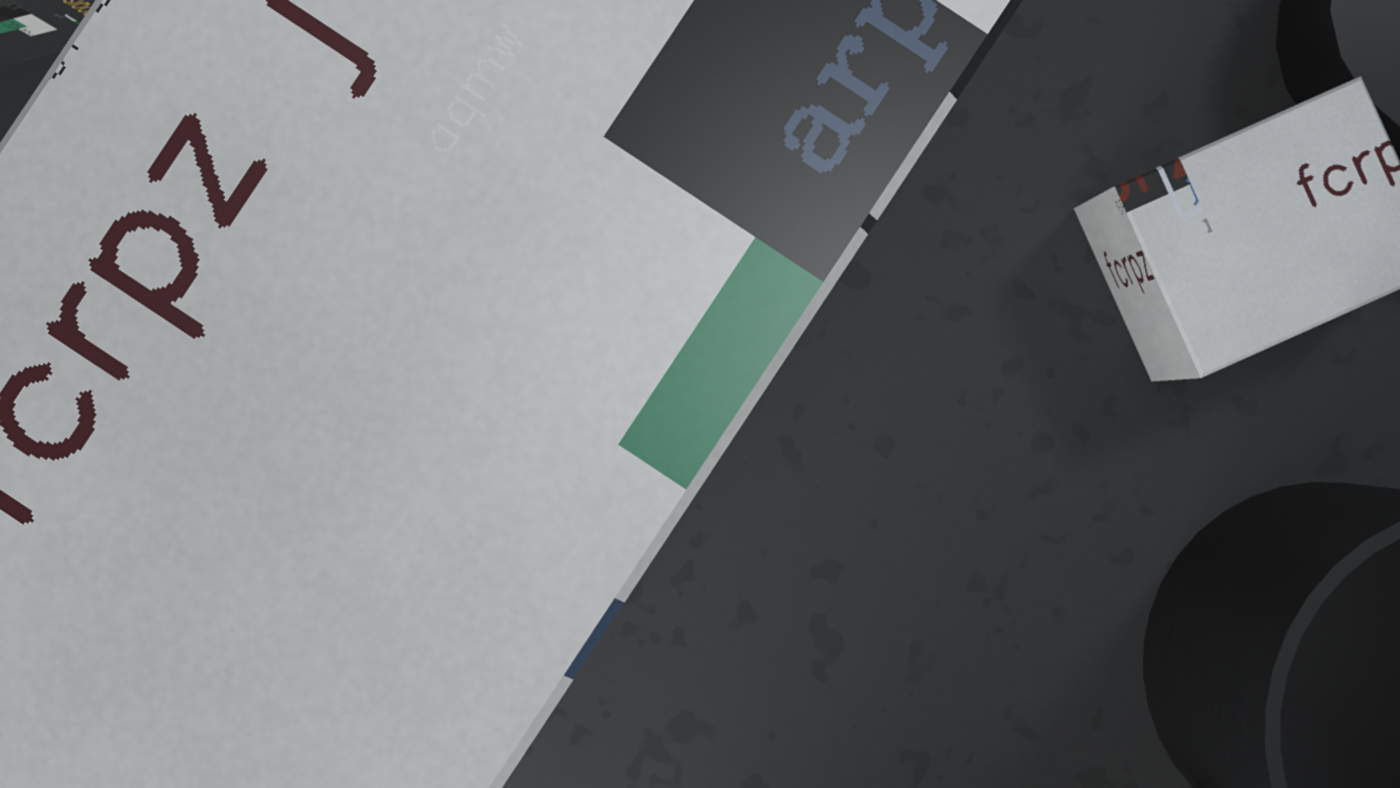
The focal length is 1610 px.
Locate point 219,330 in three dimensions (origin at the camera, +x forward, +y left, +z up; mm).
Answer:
(117, 35, 5)

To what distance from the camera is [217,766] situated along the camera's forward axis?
0.12 meters

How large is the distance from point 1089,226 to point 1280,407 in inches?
2.65

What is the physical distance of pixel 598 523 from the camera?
4.60 inches

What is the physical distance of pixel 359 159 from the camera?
117 millimetres

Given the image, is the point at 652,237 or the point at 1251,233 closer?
the point at 652,237

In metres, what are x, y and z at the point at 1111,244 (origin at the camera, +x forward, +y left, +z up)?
(0.387, -0.099, 0.036)

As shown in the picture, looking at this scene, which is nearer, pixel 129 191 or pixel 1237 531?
pixel 129 191

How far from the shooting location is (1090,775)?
1.327 ft

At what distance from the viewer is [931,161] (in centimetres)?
40.6

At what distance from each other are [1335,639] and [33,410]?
356 mm

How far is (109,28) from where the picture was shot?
0.385 ft

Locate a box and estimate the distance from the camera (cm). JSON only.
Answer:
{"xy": [1253, 235], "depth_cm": 36.4}

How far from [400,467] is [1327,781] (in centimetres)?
34.7

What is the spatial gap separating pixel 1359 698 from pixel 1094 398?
0.325 ft

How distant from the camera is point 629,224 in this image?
0.12 metres

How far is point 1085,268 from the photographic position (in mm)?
406

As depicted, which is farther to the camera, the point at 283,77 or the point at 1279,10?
the point at 1279,10
